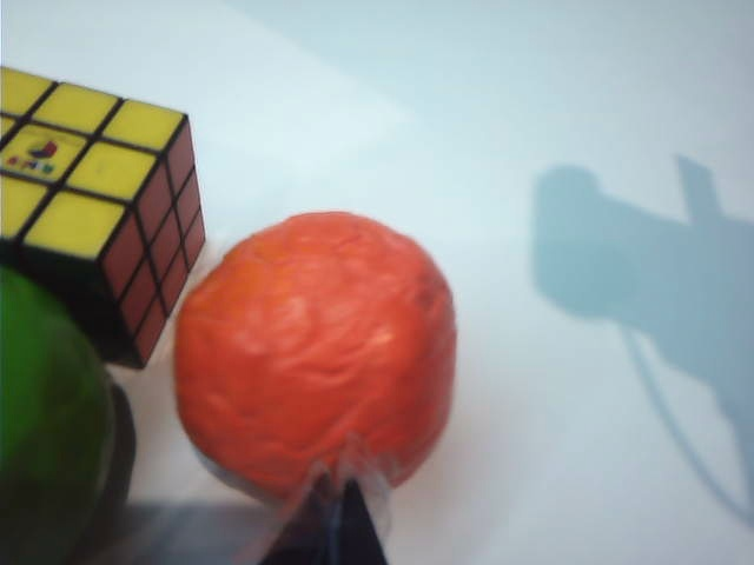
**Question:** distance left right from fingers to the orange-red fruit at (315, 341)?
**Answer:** left 0.006m

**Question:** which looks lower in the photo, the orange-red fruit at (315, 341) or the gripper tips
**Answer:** the gripper tips

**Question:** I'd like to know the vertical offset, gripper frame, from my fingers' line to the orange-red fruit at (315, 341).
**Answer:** up 0.015m

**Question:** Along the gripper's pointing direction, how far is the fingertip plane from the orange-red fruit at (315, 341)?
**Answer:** 0.027m

